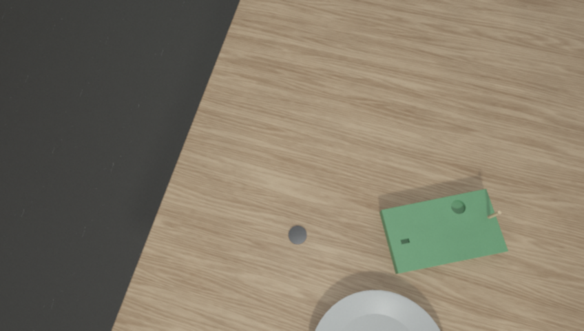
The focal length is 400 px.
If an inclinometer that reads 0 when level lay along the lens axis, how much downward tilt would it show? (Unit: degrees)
72°
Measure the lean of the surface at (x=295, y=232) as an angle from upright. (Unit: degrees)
90°
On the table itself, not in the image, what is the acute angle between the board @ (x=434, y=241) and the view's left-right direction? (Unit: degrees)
11°
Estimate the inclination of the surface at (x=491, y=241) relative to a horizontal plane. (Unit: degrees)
0°
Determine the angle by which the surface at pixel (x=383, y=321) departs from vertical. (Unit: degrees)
90°
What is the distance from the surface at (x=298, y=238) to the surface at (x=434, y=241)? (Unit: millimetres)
179 millimeters
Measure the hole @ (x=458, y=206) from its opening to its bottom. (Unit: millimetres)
7 millimeters
